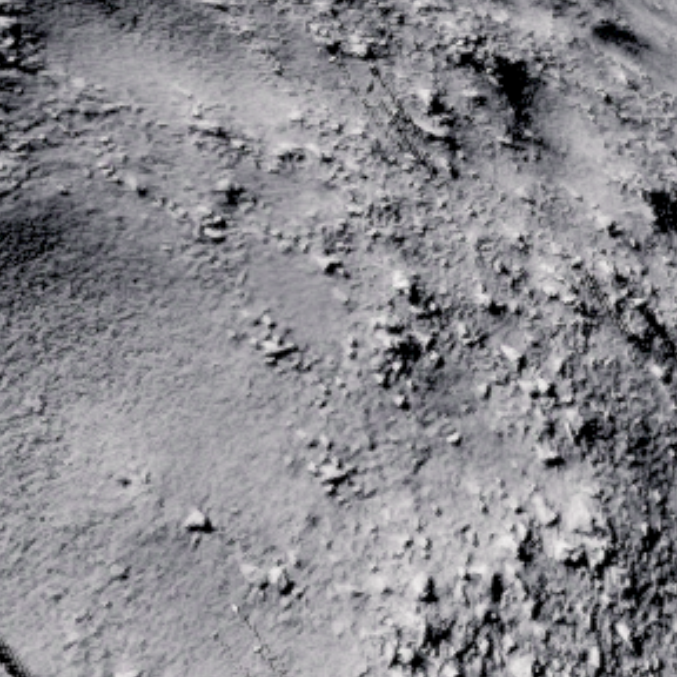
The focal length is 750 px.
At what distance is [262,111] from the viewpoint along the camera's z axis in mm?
2650

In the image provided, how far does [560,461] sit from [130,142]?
154 cm

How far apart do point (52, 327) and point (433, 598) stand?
104cm

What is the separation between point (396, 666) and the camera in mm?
1497

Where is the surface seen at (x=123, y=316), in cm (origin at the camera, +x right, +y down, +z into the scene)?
(-51, -5, 173)

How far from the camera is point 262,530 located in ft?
5.08

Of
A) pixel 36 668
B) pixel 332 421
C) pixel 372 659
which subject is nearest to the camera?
pixel 36 668

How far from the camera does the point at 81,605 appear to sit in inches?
48.9

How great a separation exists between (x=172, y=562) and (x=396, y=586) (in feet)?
1.72

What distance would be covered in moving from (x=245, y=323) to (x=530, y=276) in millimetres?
1336

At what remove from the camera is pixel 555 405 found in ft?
7.95

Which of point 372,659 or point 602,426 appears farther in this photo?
point 602,426

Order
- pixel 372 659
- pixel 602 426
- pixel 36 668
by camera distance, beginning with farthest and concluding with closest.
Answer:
pixel 602 426 > pixel 372 659 > pixel 36 668

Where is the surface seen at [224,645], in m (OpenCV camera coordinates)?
(-0.22, 0.58, 1.33)

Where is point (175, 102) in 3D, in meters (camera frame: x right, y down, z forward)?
(-0.52, -0.72, 2.41)

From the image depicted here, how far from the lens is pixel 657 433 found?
103 inches

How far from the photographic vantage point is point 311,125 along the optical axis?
9.05ft

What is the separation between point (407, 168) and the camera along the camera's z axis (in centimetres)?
293

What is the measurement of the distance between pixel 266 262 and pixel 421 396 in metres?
0.57

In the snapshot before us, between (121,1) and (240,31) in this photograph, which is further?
(240,31)

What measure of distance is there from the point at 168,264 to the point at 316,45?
1.62 metres

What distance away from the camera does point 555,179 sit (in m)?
3.58

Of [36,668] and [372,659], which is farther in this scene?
[372,659]
